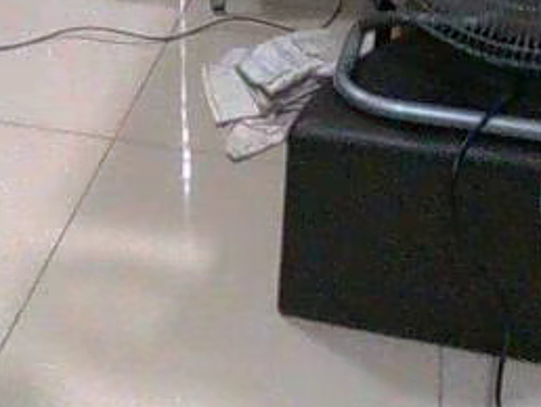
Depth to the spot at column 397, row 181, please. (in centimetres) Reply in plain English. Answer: The z-distance from the camera to the spot at column 397, row 181 is 91.2 centimetres.
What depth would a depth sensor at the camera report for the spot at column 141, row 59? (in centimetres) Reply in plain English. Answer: The depth of the spot at column 141, row 59 is 147.5 centimetres.
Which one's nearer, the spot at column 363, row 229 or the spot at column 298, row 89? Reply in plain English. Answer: Of the spot at column 363, row 229 and the spot at column 298, row 89, nearest the camera position is the spot at column 363, row 229.
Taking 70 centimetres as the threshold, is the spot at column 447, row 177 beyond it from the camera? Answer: yep
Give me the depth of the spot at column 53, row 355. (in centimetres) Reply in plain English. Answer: Looking through the camera, the spot at column 53, row 355 is about 103.7 centimetres away.
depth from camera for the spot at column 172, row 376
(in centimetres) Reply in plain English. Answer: Along the camera's viewing axis, the spot at column 172, row 376 is 102.3 centimetres out.
